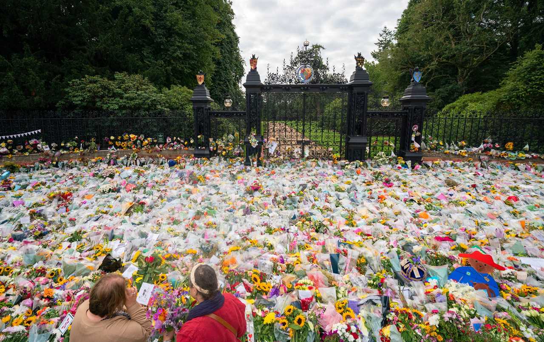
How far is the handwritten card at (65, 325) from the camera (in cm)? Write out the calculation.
Opposite edges: (72, 314), (60, 332)
Actual size ~ 19.1 cm
Size in the image = sqrt((72 - 60)**2 + (332 - 314)**2) = 22 px
Focal length ~ 280 px
Distance from the camera = focal length * actual size / size in the image = 280 * 19.1 / 22 = 243.1 cm
